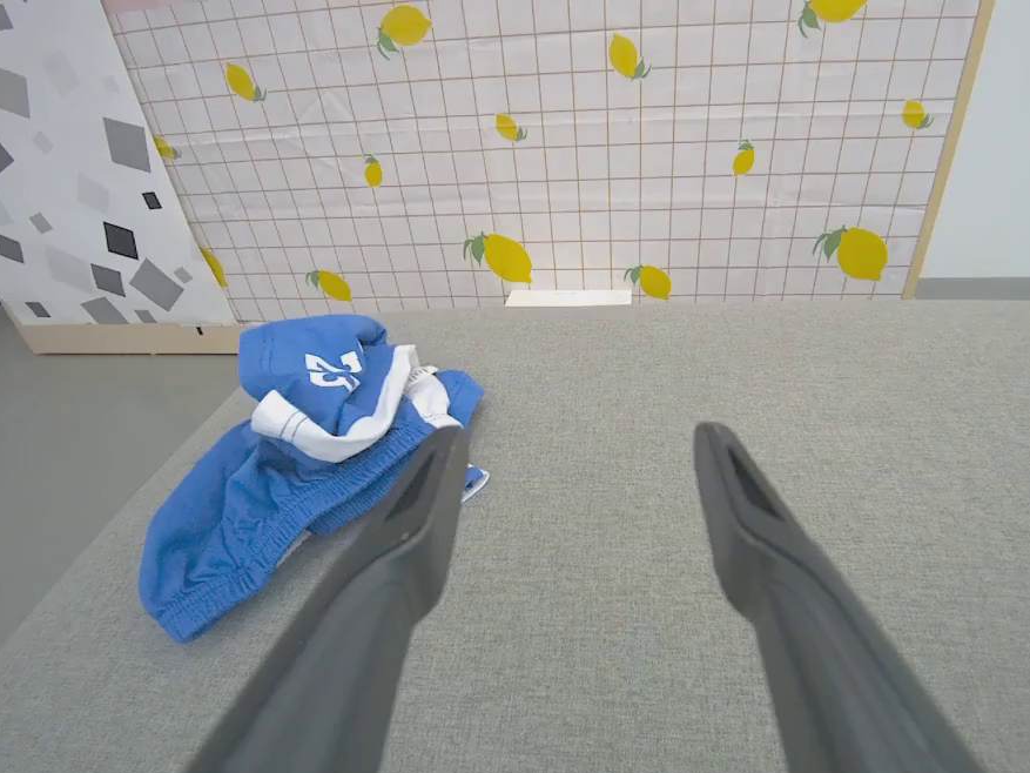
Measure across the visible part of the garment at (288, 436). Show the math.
Physical span ≈ 17.7 cm
Opposite edges: (141, 566), (393, 345)
Span in pixels = √((393 − 141)² + (566 − 345)²) = 335 px
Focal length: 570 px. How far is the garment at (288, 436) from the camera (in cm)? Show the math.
Depth = focal length × physical span ÷ span in pixels = 570 × 17.7 ÷ 335 = 30.1 cm
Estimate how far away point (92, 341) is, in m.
1.222
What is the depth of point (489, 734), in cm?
21.9
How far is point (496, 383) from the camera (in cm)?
39.9
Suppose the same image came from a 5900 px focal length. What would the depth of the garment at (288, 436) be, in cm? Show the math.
Depth = focal length × physical span ÷ span in pixels = 5900 × 17.7 ÷ 335 = 311.7 cm
